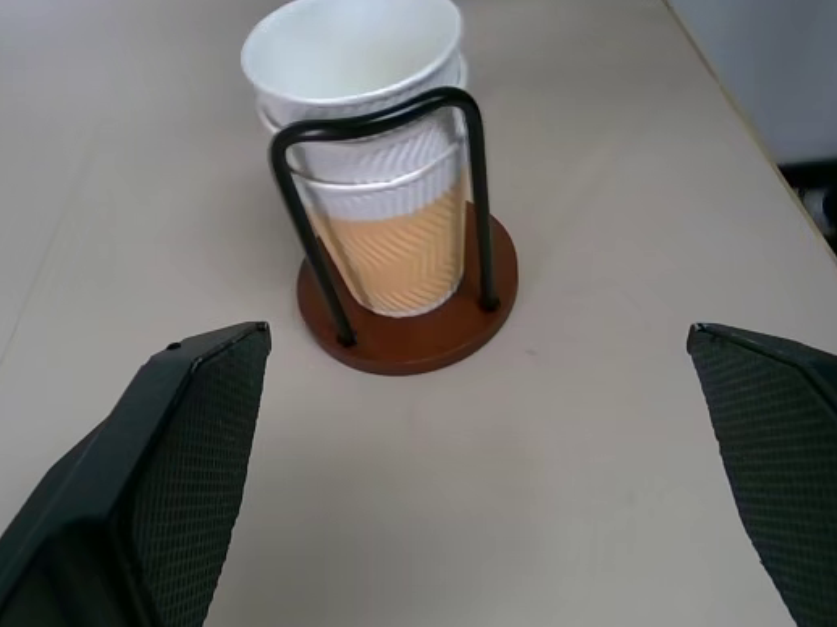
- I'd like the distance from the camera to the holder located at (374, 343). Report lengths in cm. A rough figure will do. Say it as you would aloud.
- twenty-seven centimetres
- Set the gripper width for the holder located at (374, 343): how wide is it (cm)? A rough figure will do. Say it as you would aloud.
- seven centimetres
